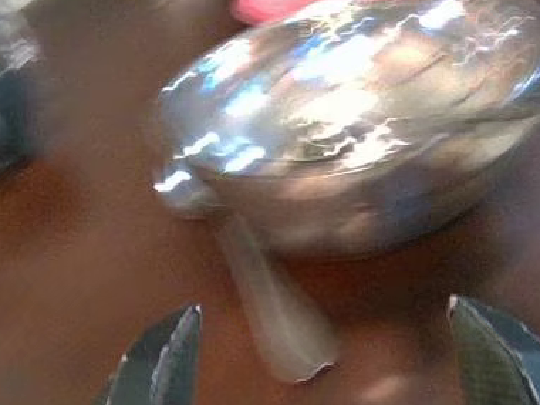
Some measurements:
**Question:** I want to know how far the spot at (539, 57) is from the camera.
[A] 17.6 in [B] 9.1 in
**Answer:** B

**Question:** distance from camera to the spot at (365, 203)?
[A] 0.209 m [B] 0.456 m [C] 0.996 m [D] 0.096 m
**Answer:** A

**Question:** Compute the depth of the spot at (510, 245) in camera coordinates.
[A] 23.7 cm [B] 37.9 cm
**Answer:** A

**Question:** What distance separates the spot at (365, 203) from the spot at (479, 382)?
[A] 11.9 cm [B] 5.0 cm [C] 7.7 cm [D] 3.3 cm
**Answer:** A

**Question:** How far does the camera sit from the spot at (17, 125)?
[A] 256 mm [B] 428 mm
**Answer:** B

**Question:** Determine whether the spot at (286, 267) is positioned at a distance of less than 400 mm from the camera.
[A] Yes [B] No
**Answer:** A

